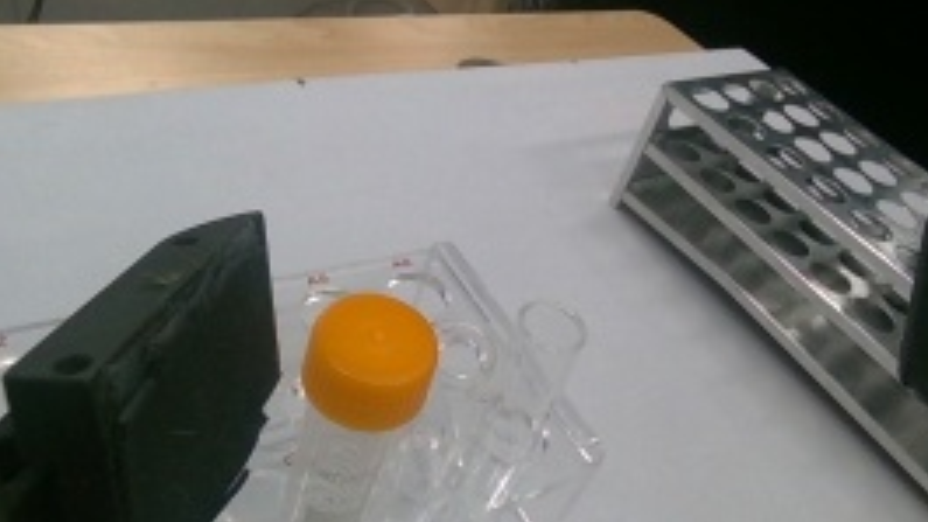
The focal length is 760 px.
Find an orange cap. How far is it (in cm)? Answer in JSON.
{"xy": [372, 345], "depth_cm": 12.1}
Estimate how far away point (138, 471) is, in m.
0.07
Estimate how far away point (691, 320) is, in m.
0.35
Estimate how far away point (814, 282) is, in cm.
32.0
